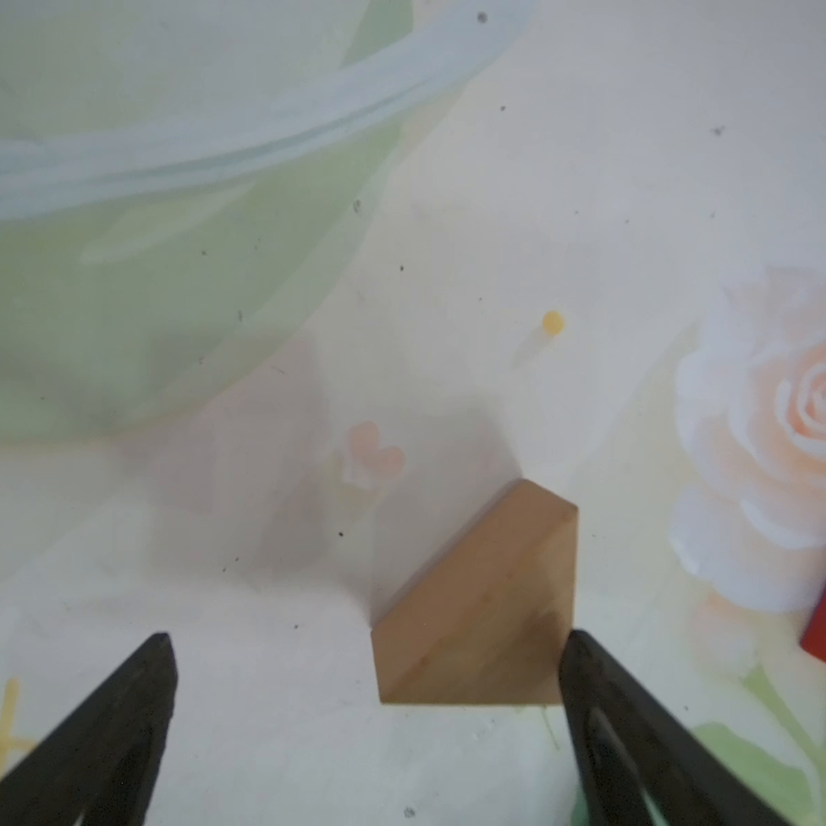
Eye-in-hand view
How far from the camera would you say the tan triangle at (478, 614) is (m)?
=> 0.101 m
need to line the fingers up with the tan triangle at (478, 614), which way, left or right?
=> right
